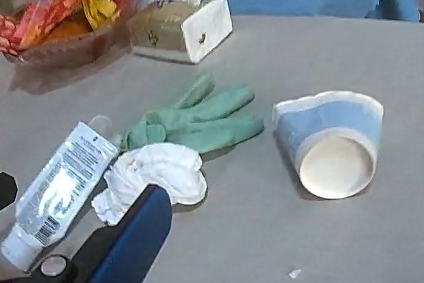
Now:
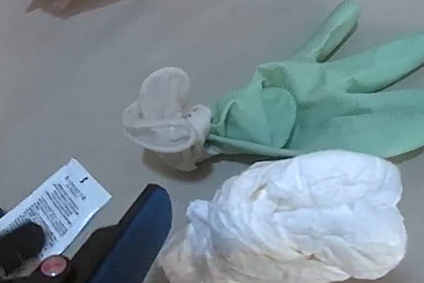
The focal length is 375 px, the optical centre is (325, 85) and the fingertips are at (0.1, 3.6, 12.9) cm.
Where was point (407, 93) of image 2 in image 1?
[221, 120]
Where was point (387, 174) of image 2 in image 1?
[186, 152]
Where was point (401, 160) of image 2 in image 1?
[214, 154]
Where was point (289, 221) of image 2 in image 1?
[141, 171]
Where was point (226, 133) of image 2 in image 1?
[128, 147]
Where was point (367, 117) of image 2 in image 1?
[197, 133]
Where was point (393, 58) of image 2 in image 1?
[222, 102]
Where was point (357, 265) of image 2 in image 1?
[172, 193]
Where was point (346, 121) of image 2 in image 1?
[187, 136]
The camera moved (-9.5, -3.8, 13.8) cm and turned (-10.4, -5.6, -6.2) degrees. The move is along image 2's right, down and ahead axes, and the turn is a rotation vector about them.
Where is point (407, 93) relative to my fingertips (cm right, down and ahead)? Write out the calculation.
Same point in image 1: (221, 120)
Lens distortion: small
With the camera's turn undone = (221, 120) rotated by (10.4, 5.6, 6.2) degrees = (260, 43)
Shift in x = 260 - 407 = -147 px
Pixels from centre = 260 - 325 = -65 px
Depth = (focal length · move right - pixels from centre · move ahead) / shift = (375 · (-9.5) - (-65) · 13.8) / (-147) = (-3562.5 - (-897)) / (-147) = -2665.5 / (-147) = 18.1 cm
Right of the camera = (x - centre x) · depth / focal length = (407 - 325) · 18.1 / 375 = 4.0 cm
Down from the camera = (y - centre y) · depth / focal length = (93 - 85) · 18.1 / 375 = 0.4 cm
From the fingertips = (right, down, depth) - fingertips = (4.0, 0.4, 18.1) - (0.1, 3.6, 12.9) = (3.9, -3.2, 5.2) cm
Between the fingers? no
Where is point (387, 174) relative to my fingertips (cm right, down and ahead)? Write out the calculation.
Same point in image 1: (186, 152)
Lens distortion: too large to triangulate
Depth ≈ 12.3 cm
Right of the camera = (x - centre x) · depth / focal length = (387 - 325) · 12.3 / 375 = 2.0 cm
Down from the camera = (y - centre y) · depth / focal length = (174 - 85) · 12.3 / 375 = 2.9 cm
From the fingertips = (right, down, depth) - fingertips = (2.0, 2.9, 12.3) - (0.1, 3.6, 12.9) = (1.9, -0.7, -0.6) cm
Between the fingers? yes
